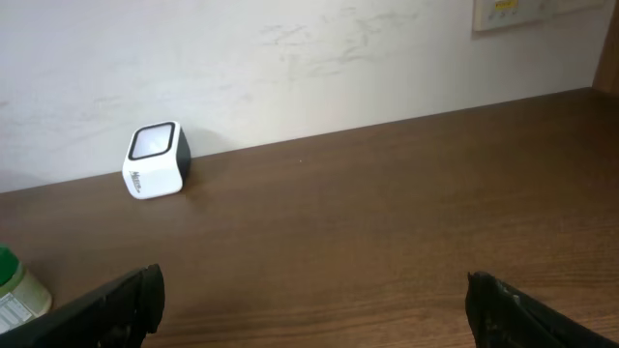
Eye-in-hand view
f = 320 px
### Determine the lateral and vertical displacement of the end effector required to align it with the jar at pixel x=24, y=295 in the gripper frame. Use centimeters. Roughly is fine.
Move 28 centimeters left and 17 centimeters down.

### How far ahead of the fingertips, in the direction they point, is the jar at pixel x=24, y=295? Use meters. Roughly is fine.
Close to 0.16 meters.

